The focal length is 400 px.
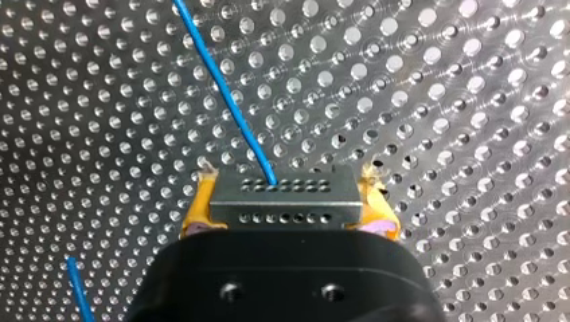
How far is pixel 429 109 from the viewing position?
23.1cm

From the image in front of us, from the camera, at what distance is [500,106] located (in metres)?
0.220

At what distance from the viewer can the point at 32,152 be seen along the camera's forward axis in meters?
0.335

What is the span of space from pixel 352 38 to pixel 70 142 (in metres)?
0.234

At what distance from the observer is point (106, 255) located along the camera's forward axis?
356mm

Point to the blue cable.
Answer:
(230, 101)

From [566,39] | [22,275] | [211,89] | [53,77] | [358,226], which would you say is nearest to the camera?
[358,226]

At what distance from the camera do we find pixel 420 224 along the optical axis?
260 mm

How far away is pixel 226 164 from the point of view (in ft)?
0.931

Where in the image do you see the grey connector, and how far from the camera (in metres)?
(287, 197), 0.113 metres

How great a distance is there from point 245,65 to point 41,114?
177 millimetres

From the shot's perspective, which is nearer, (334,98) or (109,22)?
(334,98)

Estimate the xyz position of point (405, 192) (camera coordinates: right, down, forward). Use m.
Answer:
(0.077, 0.017, 0.254)

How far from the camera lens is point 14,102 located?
31.6 centimetres

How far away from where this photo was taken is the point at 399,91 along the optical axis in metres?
0.231

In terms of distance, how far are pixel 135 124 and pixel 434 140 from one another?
204mm

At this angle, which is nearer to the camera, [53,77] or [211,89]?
[211,89]

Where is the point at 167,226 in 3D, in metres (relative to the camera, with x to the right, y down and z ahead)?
(-0.094, 0.049, 0.324)

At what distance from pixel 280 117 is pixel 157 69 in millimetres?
90
